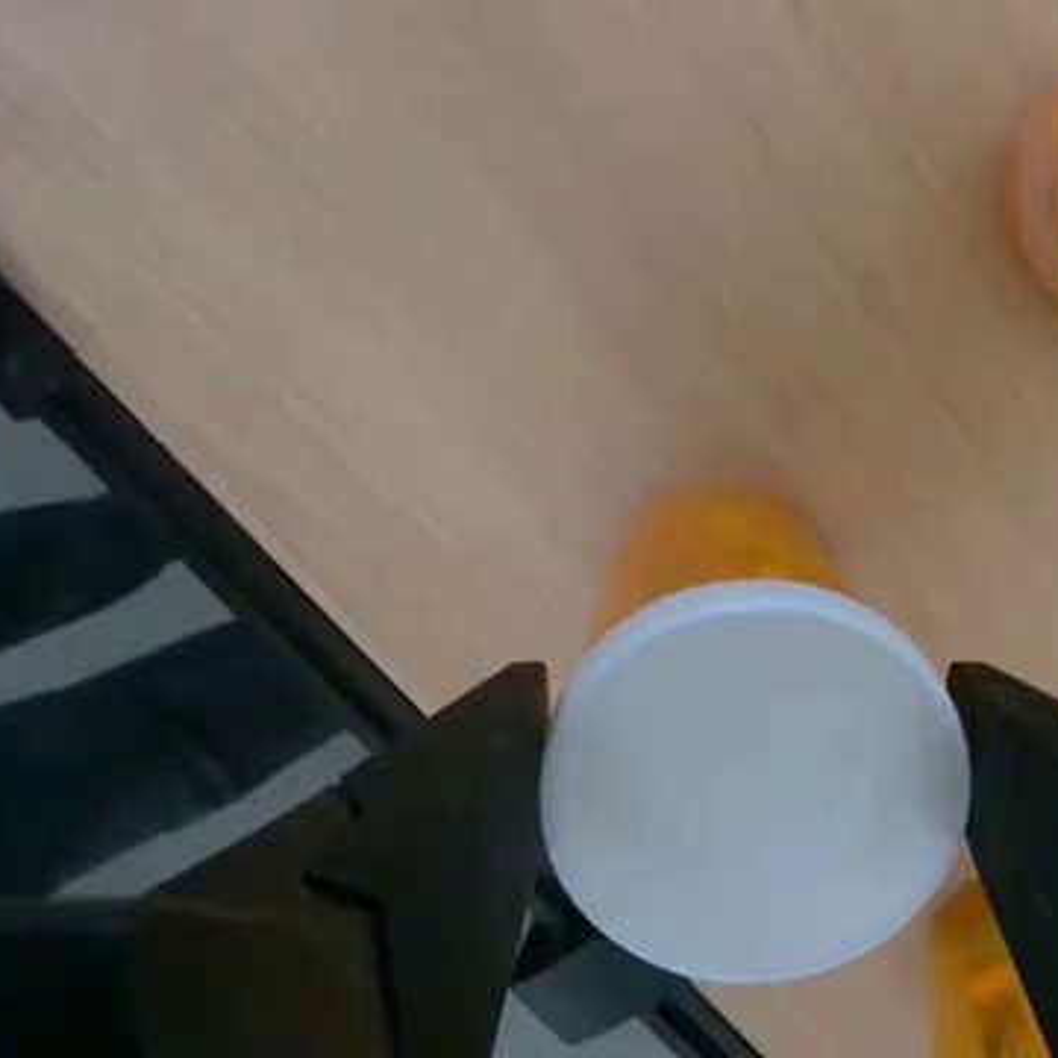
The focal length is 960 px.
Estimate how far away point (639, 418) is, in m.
0.161
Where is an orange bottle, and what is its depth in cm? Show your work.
Position in the image: (753, 771)
Endpoints: (575, 671), (963, 833)
Apparent size = √((963 − 575)² + (833 − 671)²) = 420 px
Physical size ≈ 4.1 cm
Depth = focal length × physical size / apparent size = 960 × 4.1 / 420 = 9.4 cm
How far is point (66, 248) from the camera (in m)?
0.170
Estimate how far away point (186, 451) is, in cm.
17.8
